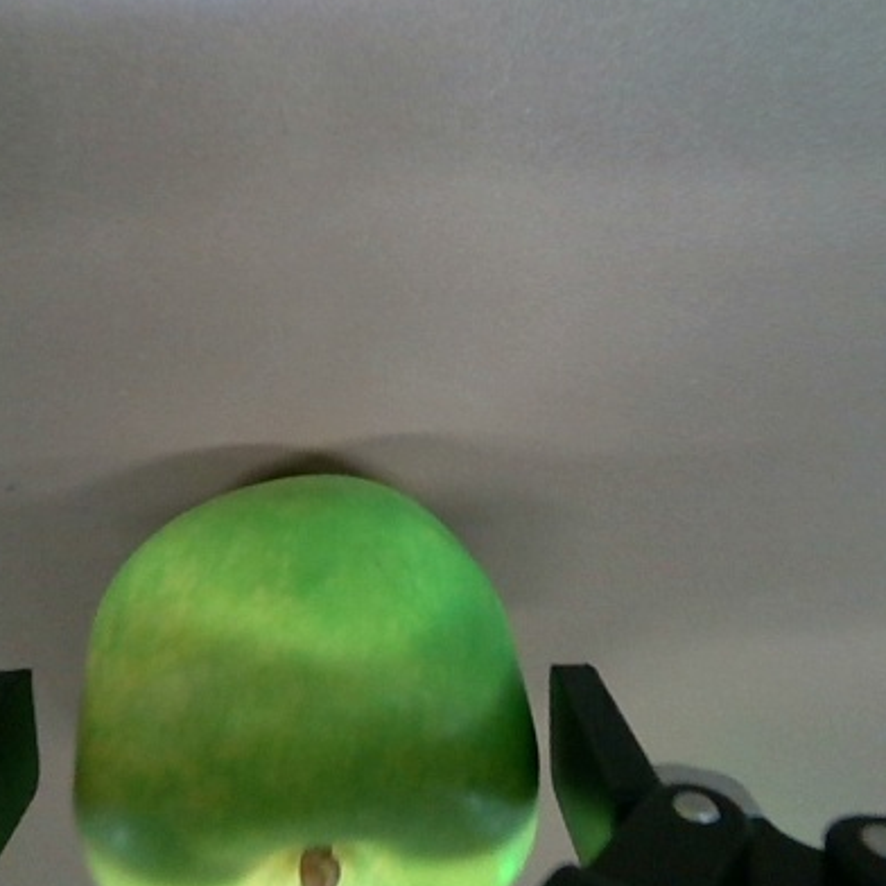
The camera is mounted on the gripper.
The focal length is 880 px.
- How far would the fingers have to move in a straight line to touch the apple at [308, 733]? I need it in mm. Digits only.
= 43
